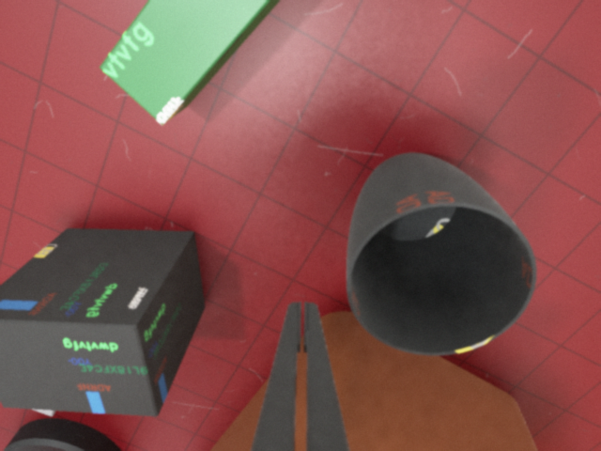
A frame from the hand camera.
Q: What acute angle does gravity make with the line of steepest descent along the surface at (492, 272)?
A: 3 degrees
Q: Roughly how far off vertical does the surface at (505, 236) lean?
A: 3 degrees
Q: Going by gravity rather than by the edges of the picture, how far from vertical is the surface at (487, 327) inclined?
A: 0 degrees
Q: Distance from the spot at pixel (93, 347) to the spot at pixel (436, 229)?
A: 17 cm
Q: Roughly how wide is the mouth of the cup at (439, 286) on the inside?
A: 6 cm
